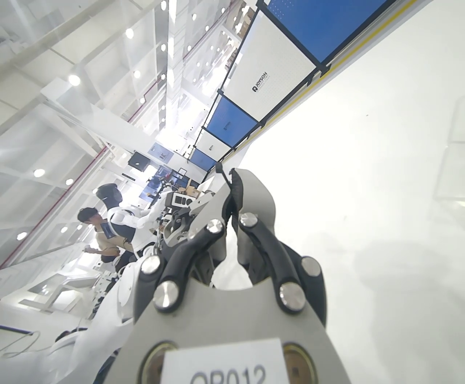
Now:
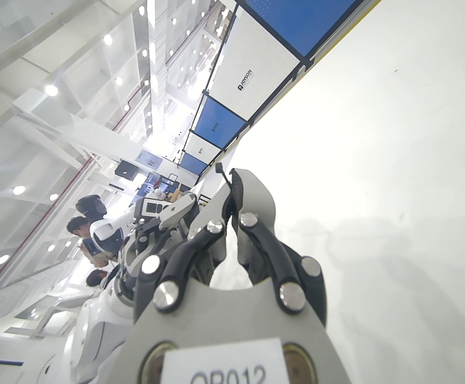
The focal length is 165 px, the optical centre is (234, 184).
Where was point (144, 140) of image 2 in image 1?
[157, 133]
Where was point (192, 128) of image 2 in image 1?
[205, 125]
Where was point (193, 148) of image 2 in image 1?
[204, 145]
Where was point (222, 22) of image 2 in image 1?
[242, 18]
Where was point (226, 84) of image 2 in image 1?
[241, 84]
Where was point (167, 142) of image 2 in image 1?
[178, 136]
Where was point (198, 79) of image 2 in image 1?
[214, 75]
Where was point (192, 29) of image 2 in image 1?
[211, 25]
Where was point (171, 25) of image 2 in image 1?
[191, 21]
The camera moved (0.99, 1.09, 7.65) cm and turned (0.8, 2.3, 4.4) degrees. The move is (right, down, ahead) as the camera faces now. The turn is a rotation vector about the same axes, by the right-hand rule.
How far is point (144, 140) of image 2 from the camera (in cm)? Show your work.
Match in image 1: (157, 133)
Lens distortion: small
Corrected for the turn = (157, 133) rotated by (-0.8, -2.3, -4.4) degrees = (145, 141)
Disparity in x = 145 - 144 = 1 px, too small to triangulate
Depth ≈ 645.4 cm
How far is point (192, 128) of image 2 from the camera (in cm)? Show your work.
Match in image 1: (205, 125)
Lens distortion: small
Corrected for the turn = (205, 125) rotated by (-0.8, -2.3, -4.4) degrees = (194, 130)
Disparity in x = 194 - 192 = 2 px, too small to triangulate
Depth ≈ 371.1 cm
